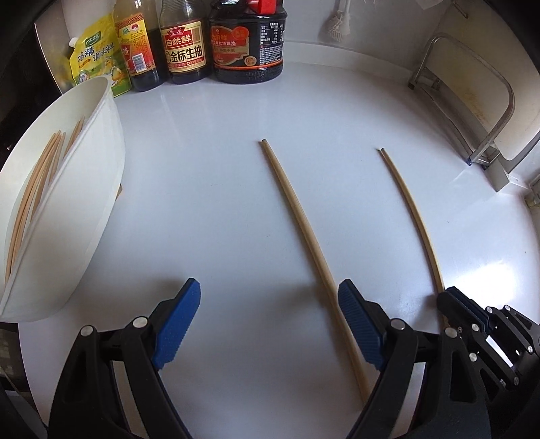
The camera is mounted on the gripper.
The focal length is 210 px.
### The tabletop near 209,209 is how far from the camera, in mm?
Estimated at 150 millimeters.

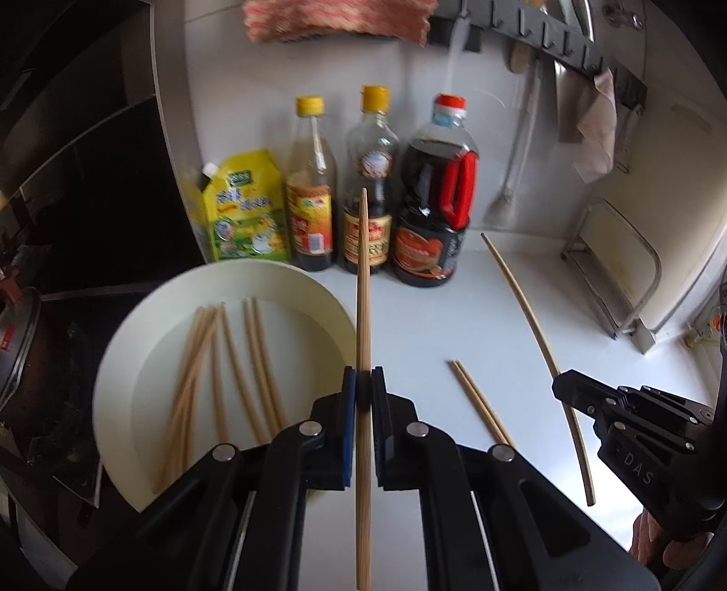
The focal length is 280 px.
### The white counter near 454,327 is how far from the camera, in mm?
Estimated at 352 millimeters.

